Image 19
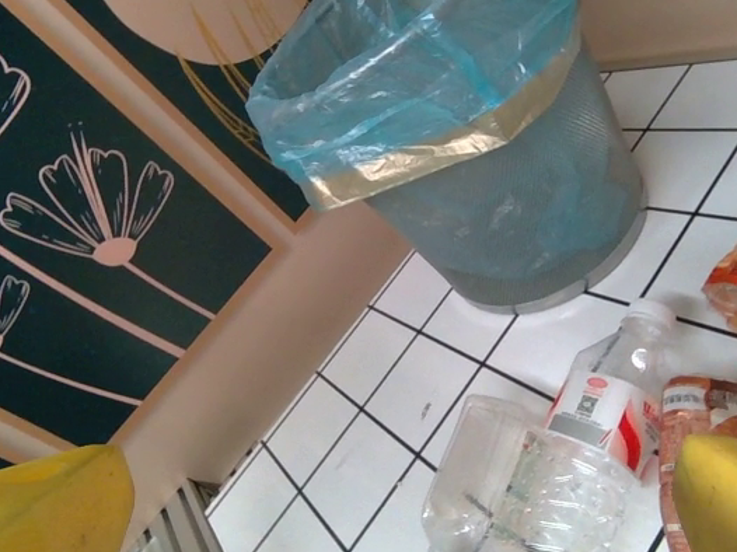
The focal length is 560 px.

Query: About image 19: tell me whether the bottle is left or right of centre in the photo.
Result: Right.
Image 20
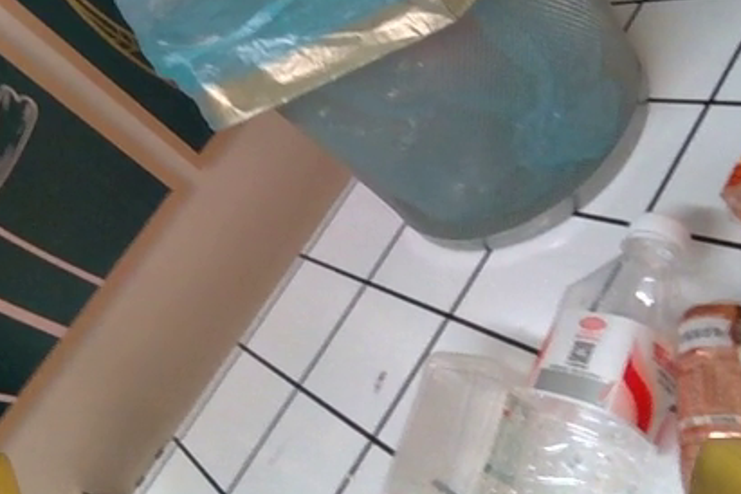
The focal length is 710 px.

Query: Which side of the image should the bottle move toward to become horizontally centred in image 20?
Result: Left.
